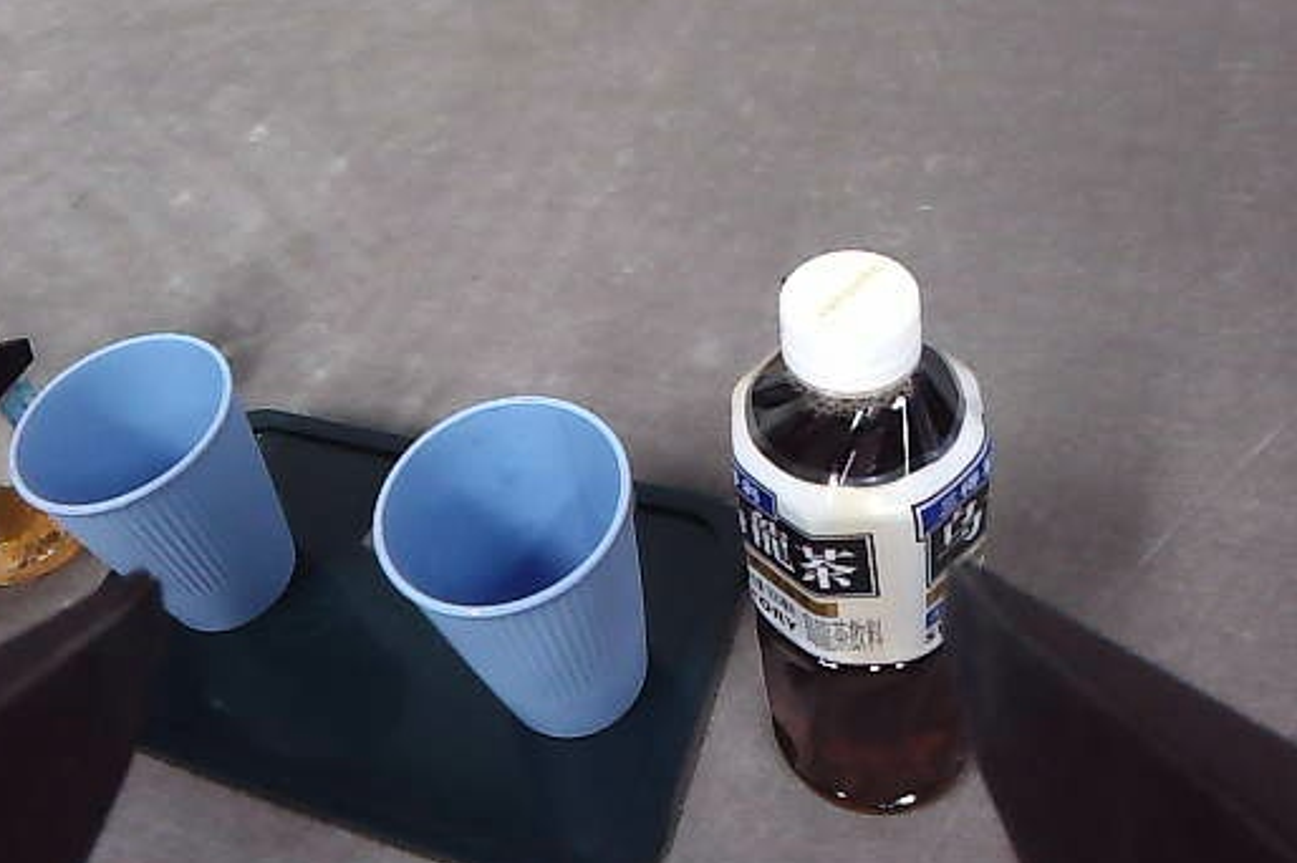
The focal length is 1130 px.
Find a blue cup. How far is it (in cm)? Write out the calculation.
Pixel: (137, 447)
Endpoints: (59, 376), (294, 563)
Span in pixels = √((294 − 59)² + (563 − 376)²) = 300 px
Actual span ≈ 11.9 cm
Distance from the camera = focal length × actual span ÷ span in pixels = 1130 × 11.9 ÷ 300 = 44.8 cm
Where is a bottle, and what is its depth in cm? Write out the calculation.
Pixel: (861, 432)
Endpoints: (743, 531), (982, 531)
Span in pixels = 982 − 743 = 239 px
Actual span ≈ 5.8 cm
Distance from the camera = focal length × actual span ÷ span in pixels = 1130 × 5.8 ÷ 239 = 27.4 cm
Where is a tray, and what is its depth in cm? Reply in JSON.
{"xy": [334, 710], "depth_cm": 43.0}
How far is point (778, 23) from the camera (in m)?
0.69
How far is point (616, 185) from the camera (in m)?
0.62
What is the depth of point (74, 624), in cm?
10.6
